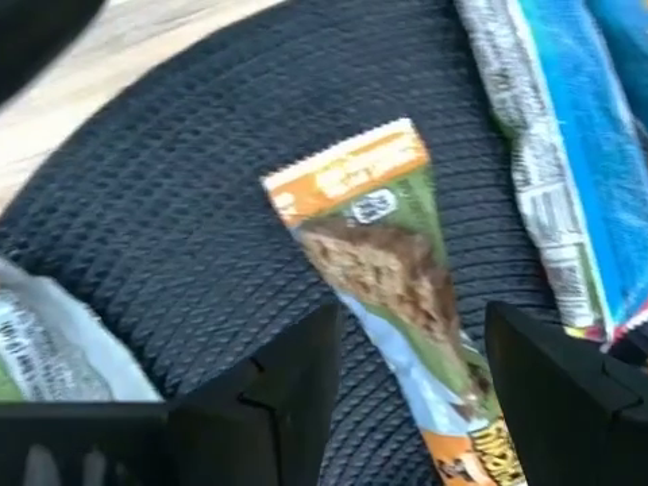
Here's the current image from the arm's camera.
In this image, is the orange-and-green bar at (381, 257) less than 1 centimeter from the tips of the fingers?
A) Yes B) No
B

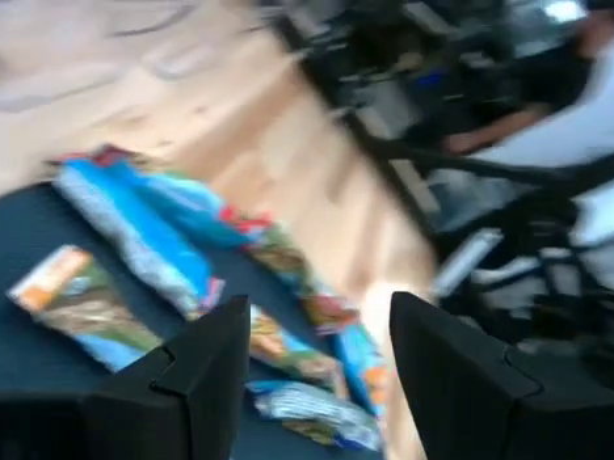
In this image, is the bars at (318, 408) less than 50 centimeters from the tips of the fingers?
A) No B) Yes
B

